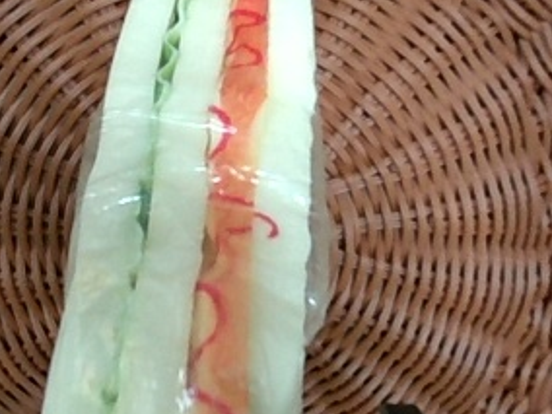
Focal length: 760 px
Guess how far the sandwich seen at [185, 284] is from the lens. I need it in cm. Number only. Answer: 15.1
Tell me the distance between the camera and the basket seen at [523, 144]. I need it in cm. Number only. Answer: 24.6
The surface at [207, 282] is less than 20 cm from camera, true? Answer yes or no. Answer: Yes
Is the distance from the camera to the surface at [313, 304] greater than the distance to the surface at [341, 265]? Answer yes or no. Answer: No
